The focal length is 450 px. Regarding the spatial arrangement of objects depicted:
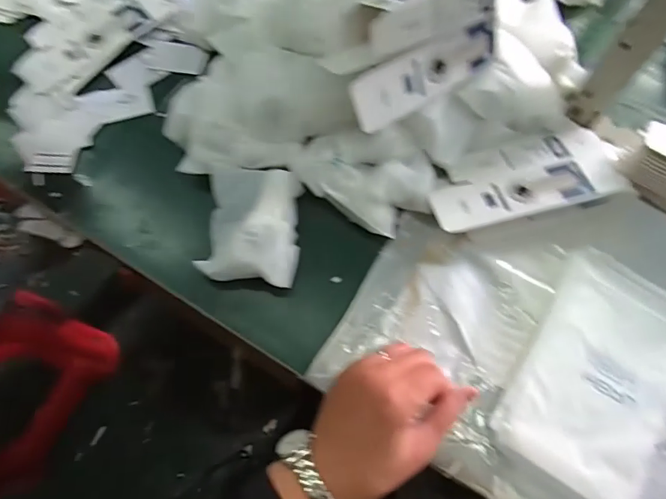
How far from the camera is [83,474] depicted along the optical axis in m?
1.000

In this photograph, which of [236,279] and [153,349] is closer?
[236,279]

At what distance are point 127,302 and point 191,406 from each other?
322 millimetres

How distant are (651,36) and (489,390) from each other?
35.1 cm

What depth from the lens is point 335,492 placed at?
0.311m

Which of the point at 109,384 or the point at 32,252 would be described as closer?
the point at 32,252

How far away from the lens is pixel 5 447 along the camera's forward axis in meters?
0.865

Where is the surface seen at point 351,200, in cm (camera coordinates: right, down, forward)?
(1.8, -5.0, 45.7)

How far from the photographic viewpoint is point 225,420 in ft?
3.485

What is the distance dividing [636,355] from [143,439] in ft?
3.314

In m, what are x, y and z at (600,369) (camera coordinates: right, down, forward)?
(0.250, 0.112, 0.425)

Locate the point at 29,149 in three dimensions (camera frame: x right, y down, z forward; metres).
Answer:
(-0.336, -0.111, 0.503)

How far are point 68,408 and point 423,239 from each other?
0.934 metres

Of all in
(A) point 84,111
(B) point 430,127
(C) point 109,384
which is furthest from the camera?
(C) point 109,384

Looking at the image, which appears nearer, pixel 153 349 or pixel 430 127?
pixel 430 127

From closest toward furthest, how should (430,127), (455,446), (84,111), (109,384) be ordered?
(455,446), (430,127), (84,111), (109,384)

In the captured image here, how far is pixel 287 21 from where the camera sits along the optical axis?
474 mm

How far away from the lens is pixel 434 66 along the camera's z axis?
0.430 m

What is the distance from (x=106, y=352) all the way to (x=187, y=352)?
0.188 metres

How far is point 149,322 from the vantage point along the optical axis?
3.807 feet

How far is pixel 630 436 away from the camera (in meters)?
0.402

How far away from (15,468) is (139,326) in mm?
381

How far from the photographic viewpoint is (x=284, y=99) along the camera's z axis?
0.462 metres
